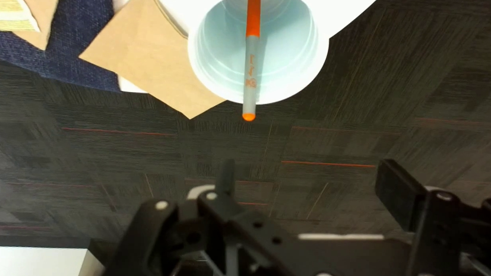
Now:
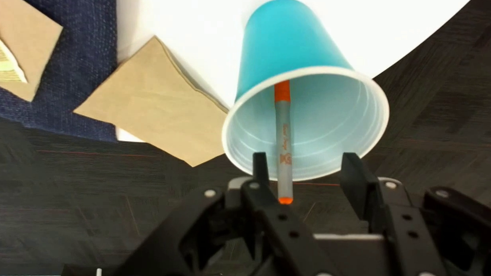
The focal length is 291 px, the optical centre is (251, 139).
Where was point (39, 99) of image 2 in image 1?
[51, 49]
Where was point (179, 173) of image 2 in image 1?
[193, 152]
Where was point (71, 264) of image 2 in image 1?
[97, 239]
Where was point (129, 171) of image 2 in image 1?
[146, 149]
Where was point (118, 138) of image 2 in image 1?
[121, 88]
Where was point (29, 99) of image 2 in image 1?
[43, 48]
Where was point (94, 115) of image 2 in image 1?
[98, 61]
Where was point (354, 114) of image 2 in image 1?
[308, 41]
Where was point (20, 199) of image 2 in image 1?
[49, 175]
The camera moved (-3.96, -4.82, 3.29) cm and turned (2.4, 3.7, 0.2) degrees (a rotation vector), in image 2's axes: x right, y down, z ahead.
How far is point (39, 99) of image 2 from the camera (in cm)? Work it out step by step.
Same point in image 1: (51, 49)
Lens distortion: small
Corrected for the turn = (51, 49) rotated by (-2.4, -3.7, -0.2) degrees = (24, 59)
Parallax in y = 59 − 99 = -40 px
Pixels from centre = 59 − 139 = -80 px
Depth = (focal length × move down − pixels from centre × move ahead) ÷ parallax = (291 × (-4.82) − (-80) × 3.29) ÷ (-40) = (-1402.62 − (-263.2)) ÷ (-40) = -1139.42 ÷ (-40) = 28.5 cm
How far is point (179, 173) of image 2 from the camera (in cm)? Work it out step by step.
Same point in image 1: (193, 152)
Lens distortion: small
Corrected for the turn = (193, 152) rotated by (-2.4, -3.7, -0.2) degrees = (173, 165)
Parallax in y = 165 − 173 = -8 px, too small to triangulate
Estimated depth ≈ 165.4 cm
